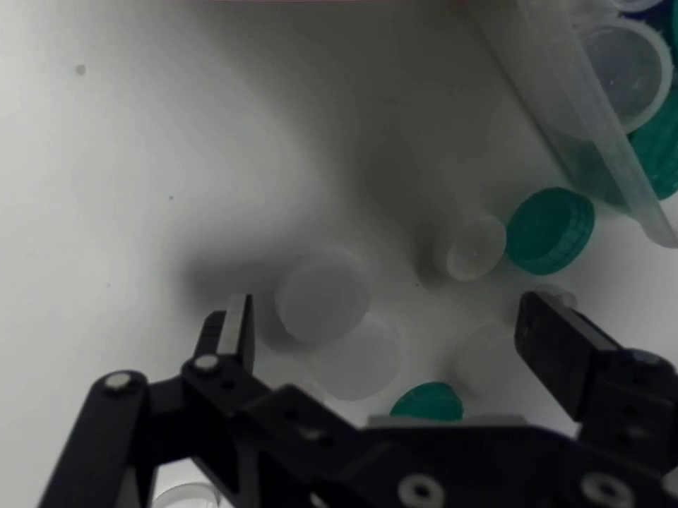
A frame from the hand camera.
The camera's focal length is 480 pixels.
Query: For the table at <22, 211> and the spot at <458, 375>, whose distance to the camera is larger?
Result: The spot at <458, 375>
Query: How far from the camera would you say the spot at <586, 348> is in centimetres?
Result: 12.9 cm
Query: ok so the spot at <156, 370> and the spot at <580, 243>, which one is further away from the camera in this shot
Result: The spot at <580, 243>
